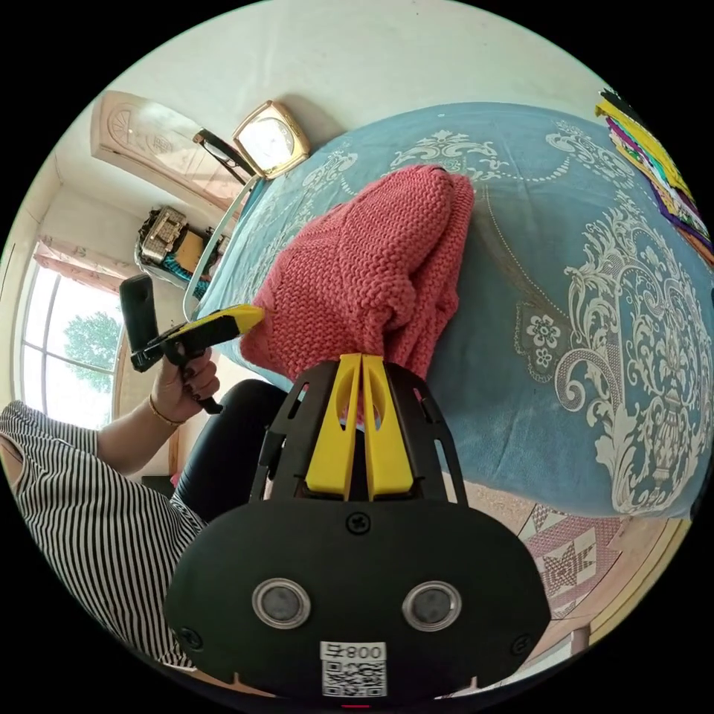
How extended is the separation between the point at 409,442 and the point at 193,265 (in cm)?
267.8

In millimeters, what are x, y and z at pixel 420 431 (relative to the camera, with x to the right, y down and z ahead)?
(23, 26, 75)

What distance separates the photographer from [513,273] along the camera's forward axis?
19.9 centimetres

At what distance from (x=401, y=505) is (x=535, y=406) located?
0.20 metres

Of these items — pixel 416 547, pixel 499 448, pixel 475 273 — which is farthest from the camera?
pixel 475 273

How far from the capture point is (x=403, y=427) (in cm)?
7.8

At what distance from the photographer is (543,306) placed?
0.17 meters

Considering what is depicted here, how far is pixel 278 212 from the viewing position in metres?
0.60

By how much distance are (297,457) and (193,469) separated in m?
0.48

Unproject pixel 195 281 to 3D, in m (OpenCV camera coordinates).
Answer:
(-0.764, -0.382, 0.751)

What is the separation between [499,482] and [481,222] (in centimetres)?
33.6

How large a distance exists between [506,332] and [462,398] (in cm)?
8.7

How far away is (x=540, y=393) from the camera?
160 millimetres

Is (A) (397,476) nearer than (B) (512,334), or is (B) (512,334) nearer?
(A) (397,476)

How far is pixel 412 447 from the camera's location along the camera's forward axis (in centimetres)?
7.0

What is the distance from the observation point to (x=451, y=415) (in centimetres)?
20.5

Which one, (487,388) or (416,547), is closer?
(416,547)

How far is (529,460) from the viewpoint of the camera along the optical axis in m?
0.15

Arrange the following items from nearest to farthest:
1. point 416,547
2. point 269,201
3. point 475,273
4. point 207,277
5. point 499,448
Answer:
1. point 416,547
2. point 499,448
3. point 475,273
4. point 269,201
5. point 207,277

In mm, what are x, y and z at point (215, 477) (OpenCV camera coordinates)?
(-301, 237, 334)

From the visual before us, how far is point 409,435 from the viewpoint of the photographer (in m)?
0.07

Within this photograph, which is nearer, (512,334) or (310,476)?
(310,476)

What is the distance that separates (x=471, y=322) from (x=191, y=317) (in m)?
1.09
